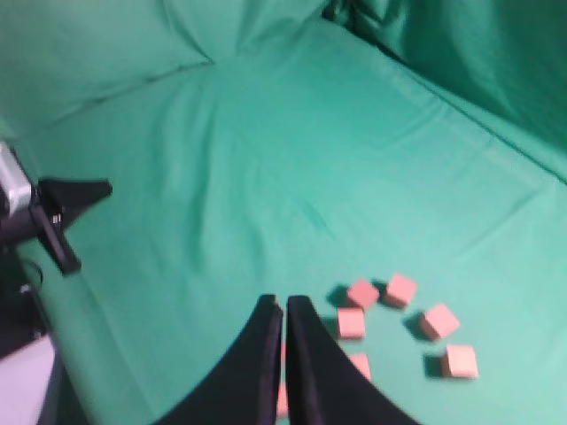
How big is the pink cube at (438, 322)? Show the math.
Actual size ≈ 4.0 cm
Endpoints: (424, 332), (452, 313)
Size in the image = sqrt((452 - 424)^2 + (332 - 313)^2) = 34 px
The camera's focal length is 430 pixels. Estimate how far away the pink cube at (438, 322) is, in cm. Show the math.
Depth = focal length * actual size / size in the image = 430 * 4.0 / 34 = 50.6 cm
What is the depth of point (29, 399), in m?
0.509
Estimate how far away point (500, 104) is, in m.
0.783
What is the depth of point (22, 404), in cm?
50.6
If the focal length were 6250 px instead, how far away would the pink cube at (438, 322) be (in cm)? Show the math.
Depth = focal length * actual size / size in the image = 6250 * 4.0 / 34 = 735.3 cm
